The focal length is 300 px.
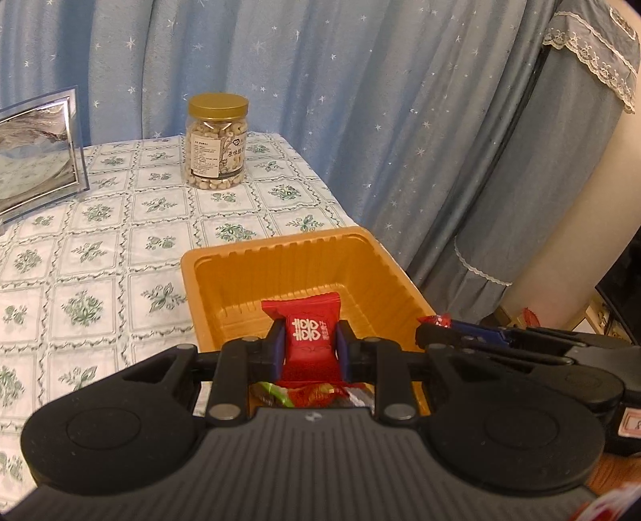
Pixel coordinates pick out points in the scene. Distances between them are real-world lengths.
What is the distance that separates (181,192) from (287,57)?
405mm

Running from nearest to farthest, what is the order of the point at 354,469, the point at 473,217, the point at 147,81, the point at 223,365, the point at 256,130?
the point at 354,469 → the point at 223,365 → the point at 147,81 → the point at 256,130 → the point at 473,217

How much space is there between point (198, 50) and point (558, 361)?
2.563 ft

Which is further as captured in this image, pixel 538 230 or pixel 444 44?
pixel 538 230

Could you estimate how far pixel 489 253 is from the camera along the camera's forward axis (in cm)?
108.3

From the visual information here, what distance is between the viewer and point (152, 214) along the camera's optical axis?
1.251 feet

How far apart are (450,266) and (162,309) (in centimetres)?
124.4

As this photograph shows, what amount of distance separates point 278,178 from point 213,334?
355 mm

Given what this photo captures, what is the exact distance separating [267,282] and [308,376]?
0.190 m

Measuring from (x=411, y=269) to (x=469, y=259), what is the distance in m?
0.374

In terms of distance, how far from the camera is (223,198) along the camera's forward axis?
1.455 feet

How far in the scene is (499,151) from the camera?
0.990m

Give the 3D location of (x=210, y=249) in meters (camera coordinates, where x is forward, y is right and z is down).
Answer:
(0.275, -0.097, -0.004)

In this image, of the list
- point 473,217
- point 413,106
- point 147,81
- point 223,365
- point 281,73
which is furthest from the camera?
point 473,217

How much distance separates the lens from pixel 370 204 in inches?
46.82

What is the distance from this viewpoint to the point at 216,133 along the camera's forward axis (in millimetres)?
398

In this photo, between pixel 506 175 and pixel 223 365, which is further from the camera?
pixel 506 175

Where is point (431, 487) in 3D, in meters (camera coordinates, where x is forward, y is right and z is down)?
(0.037, 0.021, 0.041)

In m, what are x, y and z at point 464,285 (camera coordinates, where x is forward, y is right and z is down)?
(1.190, 0.668, 0.137)

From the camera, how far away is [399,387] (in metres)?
0.070

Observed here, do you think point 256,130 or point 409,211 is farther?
point 409,211

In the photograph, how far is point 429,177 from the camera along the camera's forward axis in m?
1.146

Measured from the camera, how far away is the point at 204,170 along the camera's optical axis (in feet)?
1.417
